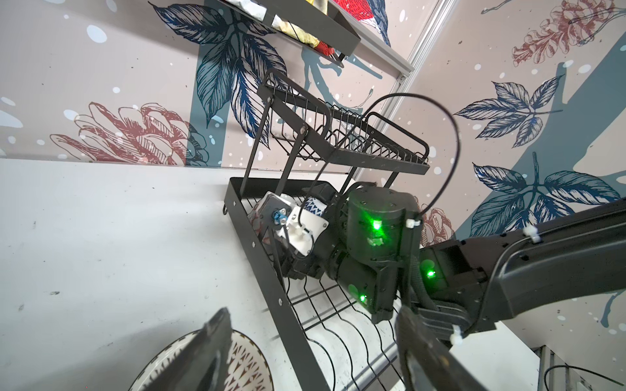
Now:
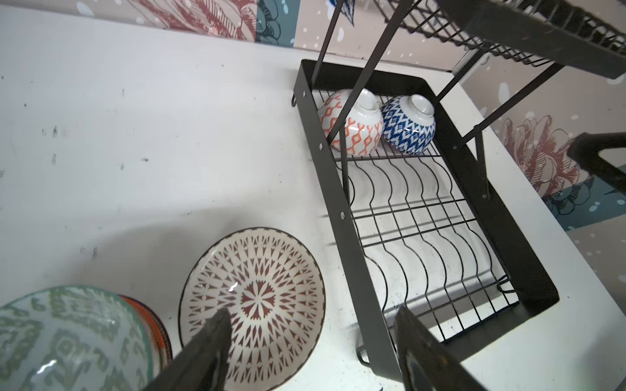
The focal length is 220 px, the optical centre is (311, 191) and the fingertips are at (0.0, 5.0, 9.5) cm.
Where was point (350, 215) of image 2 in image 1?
[287, 301]
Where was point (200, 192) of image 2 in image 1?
[126, 315]
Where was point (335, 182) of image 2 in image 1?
[270, 273]
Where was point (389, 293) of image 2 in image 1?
[336, 374]
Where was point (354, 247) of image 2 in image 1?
[296, 331]
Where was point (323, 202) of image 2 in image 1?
[261, 296]
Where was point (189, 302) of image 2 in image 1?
out of view
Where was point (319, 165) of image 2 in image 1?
[254, 262]
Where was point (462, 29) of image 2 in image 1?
[328, 161]
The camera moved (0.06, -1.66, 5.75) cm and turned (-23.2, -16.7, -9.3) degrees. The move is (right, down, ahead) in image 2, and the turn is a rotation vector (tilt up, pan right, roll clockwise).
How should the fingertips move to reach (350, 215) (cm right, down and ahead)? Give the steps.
In image 1: (287, 301)
Lens distortion: small, but non-square pixels can throw off triangulation
Depth by eye ≈ 24.1 cm
Right of the camera = (x - centre x) * depth / focal length = (350 - 311) * 24.1 / 220 = 4.3 cm
Down from the camera = (y - centre y) * depth / focal length = (215 - 191) * 24.1 / 220 = 2.6 cm
Offset = (right, down, depth) - fingertips = (4.3, 2.6, 24.1) - (0.0, 5.0, 9.5) = (4.3, -2.4, 14.6) cm
Between the fingers? no
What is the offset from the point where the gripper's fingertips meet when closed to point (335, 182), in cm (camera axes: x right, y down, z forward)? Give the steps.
In image 1: (270, 273)
Lens distortion: small
Without the rotation = (270, 273) rotated by (23.2, 16.7, 9.3) degrees = (331, 178)
Parallax in x = 331 - 335 = -4 px, too small to triangulate
Depth by eye ≈ 26.4 cm
Right of the camera = (x - centre x) * depth / focal length = (335 - 311) * 26.4 / 220 = 2.9 cm
Down from the camera = (y - centre y) * depth / focal length = (182 - 191) * 26.4 / 220 = -1.1 cm
Offset = (right, down, depth) - fingertips = (2.9, -1.1, 26.4) - (0.0, 5.0, 9.5) = (2.9, -6.1, 16.9) cm
Between the fingers? no
